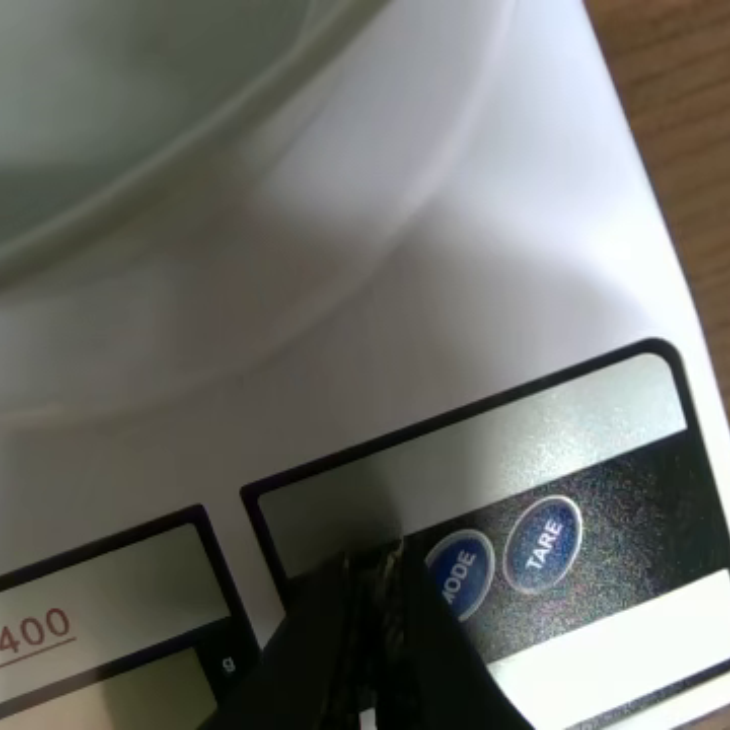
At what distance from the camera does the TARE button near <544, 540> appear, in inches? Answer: Approx. 3.9in
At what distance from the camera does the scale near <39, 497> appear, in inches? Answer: Approx. 3.6in
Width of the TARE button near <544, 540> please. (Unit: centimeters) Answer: Approx. 1.1cm
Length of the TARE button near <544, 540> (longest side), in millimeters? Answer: Approx. 16mm
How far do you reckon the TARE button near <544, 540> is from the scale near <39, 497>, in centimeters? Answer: Approx. 7.3cm
